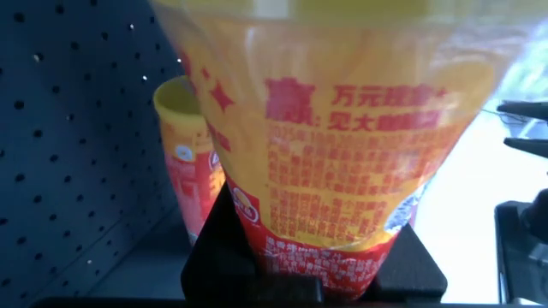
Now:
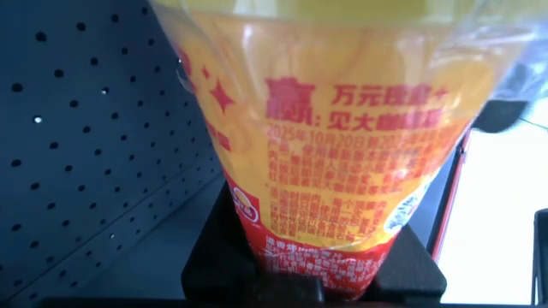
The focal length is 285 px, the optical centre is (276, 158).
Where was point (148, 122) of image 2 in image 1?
[72, 173]
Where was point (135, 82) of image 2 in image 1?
[47, 132]
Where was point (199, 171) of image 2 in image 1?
[147, 212]
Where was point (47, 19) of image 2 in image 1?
out of view
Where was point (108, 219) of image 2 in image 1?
[31, 291]
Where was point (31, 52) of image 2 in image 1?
out of view
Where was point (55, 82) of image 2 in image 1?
out of view
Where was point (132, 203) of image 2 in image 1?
[63, 265]
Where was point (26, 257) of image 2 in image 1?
out of view
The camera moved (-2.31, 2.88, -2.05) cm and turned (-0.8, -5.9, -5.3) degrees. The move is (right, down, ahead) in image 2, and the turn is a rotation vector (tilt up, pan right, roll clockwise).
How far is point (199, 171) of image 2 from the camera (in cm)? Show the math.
In image 1: (147, 212)
Lens distortion: small
With the camera's turn undone = (147, 212) rotated by (0.8, 5.9, 5.3) degrees = (177, 196)
Disparity in y = 196 - 171 = 25 px
Pixels from centre = 196 - 158 = 38 px
Depth = (focal length × move down - pixels from centre × move ahead) / disparity = (285 × 2.88 - 38 × (-2.05)) / 25 = (820.8 - (-77.9)) / 25 = 898.7 / 25 = 35.9 cm
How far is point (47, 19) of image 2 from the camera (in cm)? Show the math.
In image 1: out of view, so can't triangulate
Depth by eye ≈ 17.3 cm
